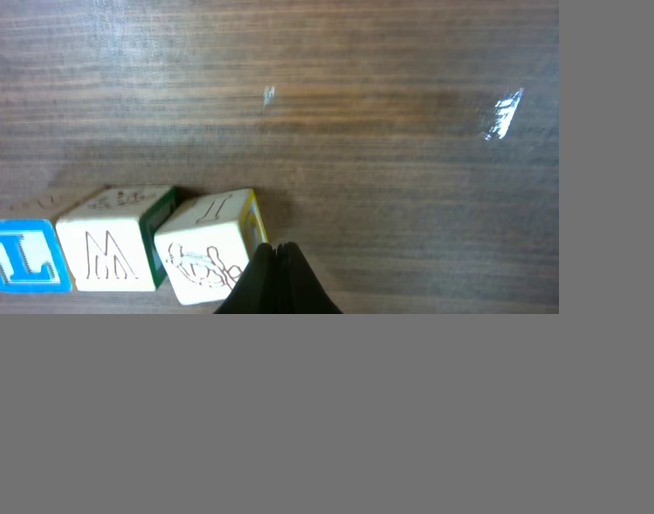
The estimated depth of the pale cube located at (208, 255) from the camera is 95 mm.
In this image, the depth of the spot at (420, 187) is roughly 111 mm.
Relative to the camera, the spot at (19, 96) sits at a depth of 114 mm.
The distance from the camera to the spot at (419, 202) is 113 mm.
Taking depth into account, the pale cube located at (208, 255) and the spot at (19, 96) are 102 mm apart.
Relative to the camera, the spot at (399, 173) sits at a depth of 110 mm.
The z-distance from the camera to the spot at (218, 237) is 93 mm.
